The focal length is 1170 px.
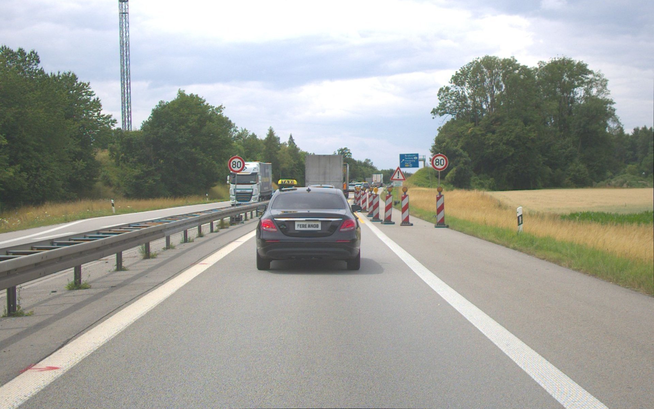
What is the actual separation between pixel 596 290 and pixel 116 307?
6.78m

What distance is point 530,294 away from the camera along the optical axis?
16034 millimetres

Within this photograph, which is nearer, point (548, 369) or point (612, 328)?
point (548, 369)

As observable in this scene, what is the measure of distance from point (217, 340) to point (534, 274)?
9566 mm

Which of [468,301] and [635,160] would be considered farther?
[635,160]

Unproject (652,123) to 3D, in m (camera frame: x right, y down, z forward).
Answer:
(4.88, -1.14, 17.40)

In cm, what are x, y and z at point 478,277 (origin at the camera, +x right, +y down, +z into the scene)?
(247, 123, 1871)

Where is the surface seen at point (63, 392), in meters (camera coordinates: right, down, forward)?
(-1.86, 1.36, 8.32)

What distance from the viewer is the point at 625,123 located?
57.3 ft

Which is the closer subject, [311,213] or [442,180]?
[311,213]

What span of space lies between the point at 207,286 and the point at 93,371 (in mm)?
7761

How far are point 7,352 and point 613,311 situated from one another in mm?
7069

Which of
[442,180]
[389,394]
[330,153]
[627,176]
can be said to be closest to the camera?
[389,394]

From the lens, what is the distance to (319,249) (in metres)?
18.7

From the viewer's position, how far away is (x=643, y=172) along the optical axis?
1740 cm

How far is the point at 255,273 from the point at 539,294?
17.2ft

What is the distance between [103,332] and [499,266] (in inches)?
432

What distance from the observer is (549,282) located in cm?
1788

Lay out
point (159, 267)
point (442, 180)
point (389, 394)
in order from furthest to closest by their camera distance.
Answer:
point (442, 180) > point (159, 267) > point (389, 394)

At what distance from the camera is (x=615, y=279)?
18567 millimetres

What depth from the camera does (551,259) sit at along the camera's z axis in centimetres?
2321

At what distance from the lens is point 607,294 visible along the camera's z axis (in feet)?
52.1

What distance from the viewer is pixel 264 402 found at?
26.3 ft
